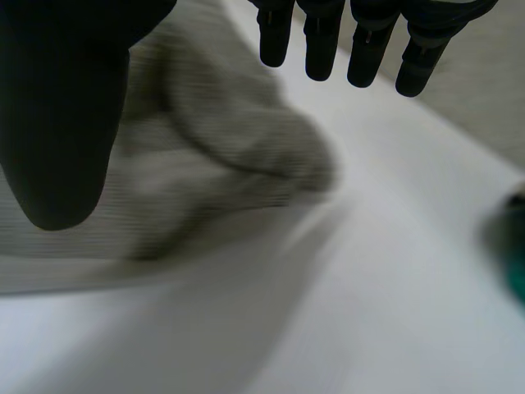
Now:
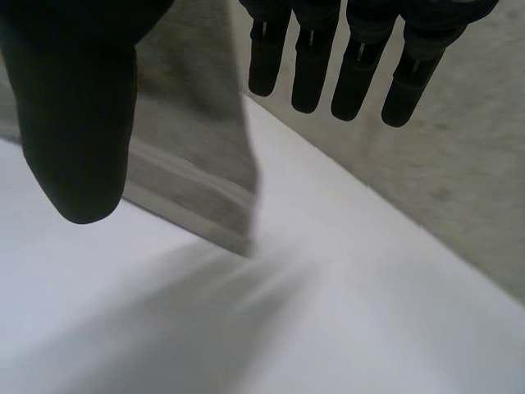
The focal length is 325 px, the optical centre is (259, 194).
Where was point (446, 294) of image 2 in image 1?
[433, 148]
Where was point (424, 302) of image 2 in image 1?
[407, 150]
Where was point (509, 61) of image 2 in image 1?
out of view
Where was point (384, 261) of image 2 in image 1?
[374, 120]
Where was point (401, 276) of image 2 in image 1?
[389, 131]
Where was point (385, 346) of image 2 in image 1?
[361, 169]
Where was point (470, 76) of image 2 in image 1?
out of view
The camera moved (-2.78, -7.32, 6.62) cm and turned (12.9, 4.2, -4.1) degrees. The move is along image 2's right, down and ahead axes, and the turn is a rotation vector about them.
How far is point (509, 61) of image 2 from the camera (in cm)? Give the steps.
Match in image 1: out of view, so can't triangulate
Estimated depth ≈ 51.0 cm
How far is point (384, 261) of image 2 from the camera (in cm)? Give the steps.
Match in image 1: (374, 120)
Lens distortion: small
Corrected for the turn = (374, 120) rotated by (-12.9, -4.2, 4.1) degrees = (348, 202)
Disparity in y = 202 - 261 = -59 px
Pixels from centre = 202 - 194 = 8 px
Depth = (focal length · move down - pixels from centre · move ahead) / disparity = (325 · (-7.32) - 8 · 6.62) / (-59) = (-2379 - 52.96) / (-59) = -2431.96 / (-59) = 41.2 cm
